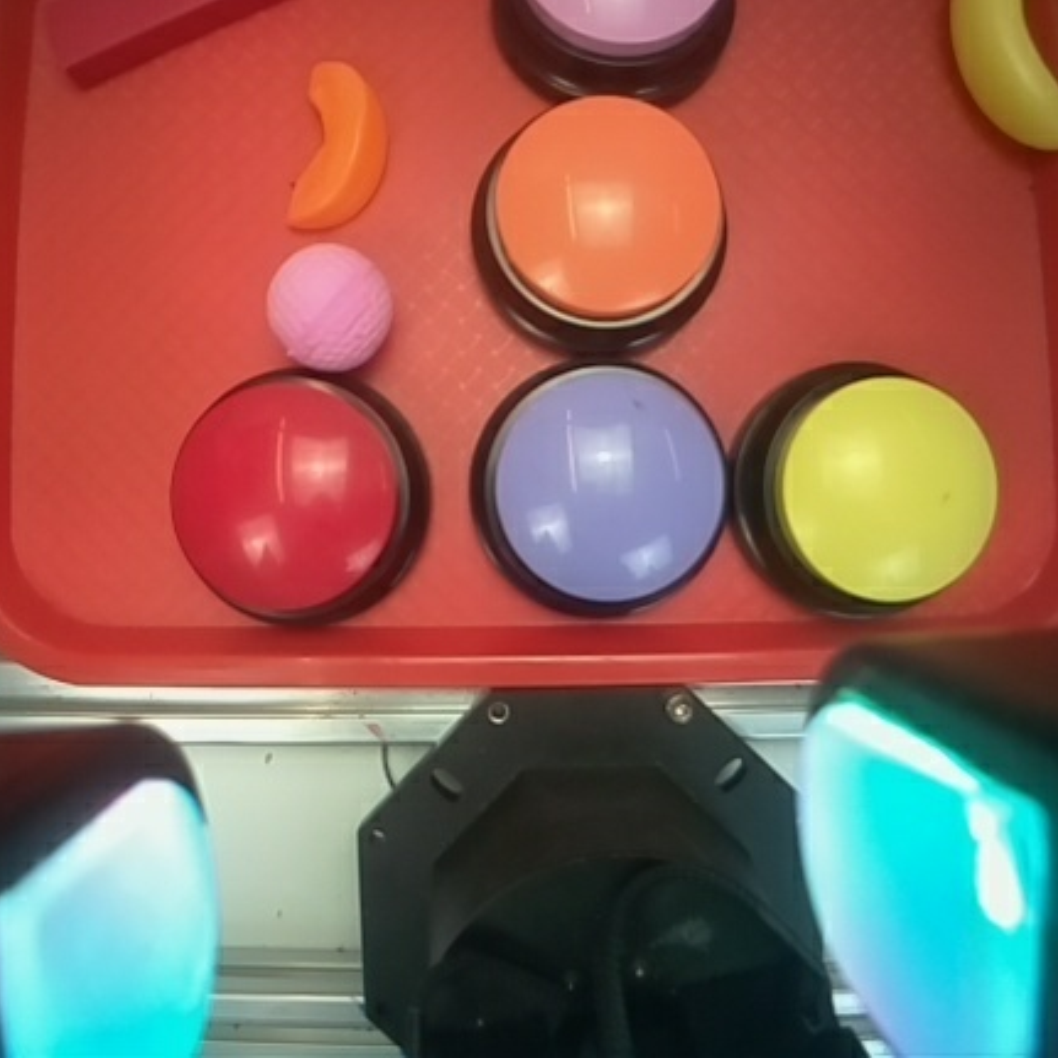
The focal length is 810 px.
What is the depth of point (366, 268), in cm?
26.3
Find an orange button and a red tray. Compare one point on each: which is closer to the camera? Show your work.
Orange button: pixel (602, 187), depth: about 25.1 cm
Red tray: pixel (936, 249), depth: about 28.8 cm
Depths: 25.1 < 28.8
Answer: orange button
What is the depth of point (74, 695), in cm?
28.0
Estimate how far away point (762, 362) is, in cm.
28.5
